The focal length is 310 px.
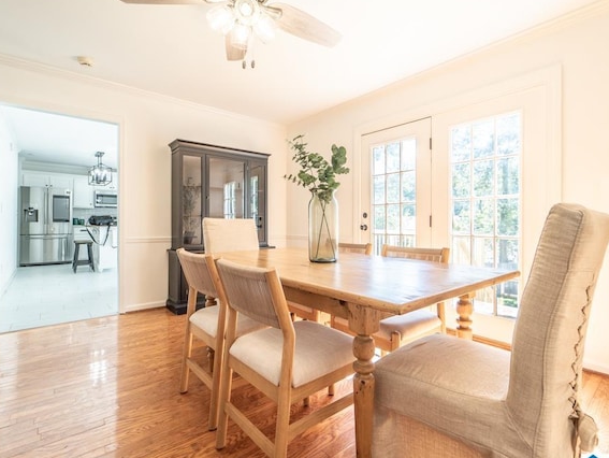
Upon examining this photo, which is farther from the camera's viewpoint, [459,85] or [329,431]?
[459,85]

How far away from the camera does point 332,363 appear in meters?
1.17

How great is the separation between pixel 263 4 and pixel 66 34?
1788 millimetres

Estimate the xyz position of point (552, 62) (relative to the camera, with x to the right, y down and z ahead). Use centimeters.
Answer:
(179, -120, 211)

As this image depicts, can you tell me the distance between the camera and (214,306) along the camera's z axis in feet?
6.20

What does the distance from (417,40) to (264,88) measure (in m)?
1.62

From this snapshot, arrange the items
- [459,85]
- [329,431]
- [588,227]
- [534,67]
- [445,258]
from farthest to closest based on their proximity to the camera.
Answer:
1. [459,85]
2. [534,67]
3. [445,258]
4. [329,431]
5. [588,227]

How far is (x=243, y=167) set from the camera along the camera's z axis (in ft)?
12.8

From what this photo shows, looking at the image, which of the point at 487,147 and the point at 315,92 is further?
the point at 315,92

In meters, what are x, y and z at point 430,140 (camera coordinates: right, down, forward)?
(1.20, -0.84, 2.84)

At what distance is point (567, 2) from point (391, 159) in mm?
1697

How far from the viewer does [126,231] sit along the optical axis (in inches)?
133

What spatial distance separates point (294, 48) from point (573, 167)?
2252mm

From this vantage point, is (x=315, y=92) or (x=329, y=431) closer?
(x=329, y=431)

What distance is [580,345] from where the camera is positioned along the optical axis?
790 millimetres

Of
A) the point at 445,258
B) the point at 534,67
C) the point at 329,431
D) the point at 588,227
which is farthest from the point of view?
the point at 534,67

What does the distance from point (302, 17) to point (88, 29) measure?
1712mm

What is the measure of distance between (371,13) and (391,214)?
71.5 inches

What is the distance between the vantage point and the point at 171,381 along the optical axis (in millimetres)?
1963

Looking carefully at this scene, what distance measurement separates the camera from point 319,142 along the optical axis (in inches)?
160

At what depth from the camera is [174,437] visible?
4.75 feet

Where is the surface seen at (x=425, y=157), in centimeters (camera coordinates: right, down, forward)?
(117, -69, 288)

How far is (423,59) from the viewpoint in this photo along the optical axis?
260cm
